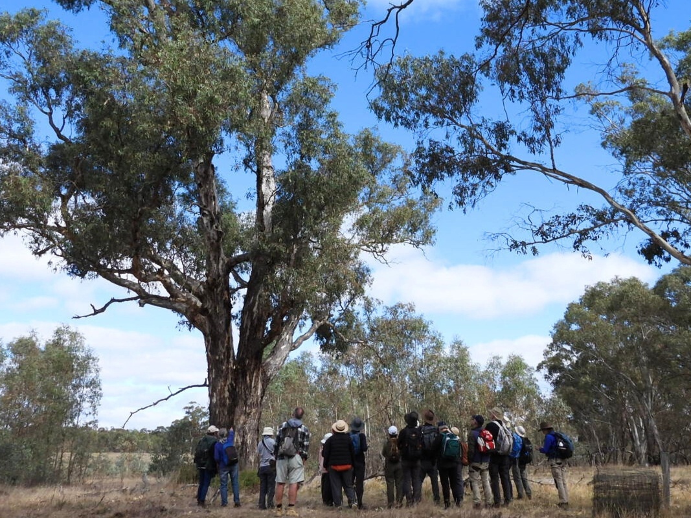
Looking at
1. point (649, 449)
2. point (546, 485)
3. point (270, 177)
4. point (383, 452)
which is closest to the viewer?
point (383, 452)

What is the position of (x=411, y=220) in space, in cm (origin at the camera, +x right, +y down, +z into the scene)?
(181, -105, 1707)

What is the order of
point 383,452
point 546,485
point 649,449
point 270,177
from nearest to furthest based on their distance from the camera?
point 383,452
point 546,485
point 270,177
point 649,449

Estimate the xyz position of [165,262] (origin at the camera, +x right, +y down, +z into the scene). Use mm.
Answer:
(-4434, 89, 15801)

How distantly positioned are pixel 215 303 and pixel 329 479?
664 centimetres

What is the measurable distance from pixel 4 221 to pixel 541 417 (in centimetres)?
3214

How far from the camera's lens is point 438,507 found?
9027 mm

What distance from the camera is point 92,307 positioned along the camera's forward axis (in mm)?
15033

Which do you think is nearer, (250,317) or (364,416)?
(250,317)

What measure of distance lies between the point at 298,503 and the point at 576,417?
133 feet

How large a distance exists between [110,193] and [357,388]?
2219 centimetres

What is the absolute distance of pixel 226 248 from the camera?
1579cm

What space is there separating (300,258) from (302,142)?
104 inches

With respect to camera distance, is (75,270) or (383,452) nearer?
(383,452)

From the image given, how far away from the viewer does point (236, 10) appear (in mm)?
14866

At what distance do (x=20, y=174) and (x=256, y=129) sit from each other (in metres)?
5.62

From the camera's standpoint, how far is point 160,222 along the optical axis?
15172 millimetres

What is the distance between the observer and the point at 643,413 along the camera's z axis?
33.9m

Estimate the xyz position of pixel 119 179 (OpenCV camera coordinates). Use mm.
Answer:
(-4919, -1731, 14012)

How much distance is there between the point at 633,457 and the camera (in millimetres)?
37811

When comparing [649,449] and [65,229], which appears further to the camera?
[649,449]

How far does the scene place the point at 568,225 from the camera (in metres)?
11.5

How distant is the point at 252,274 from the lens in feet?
50.8
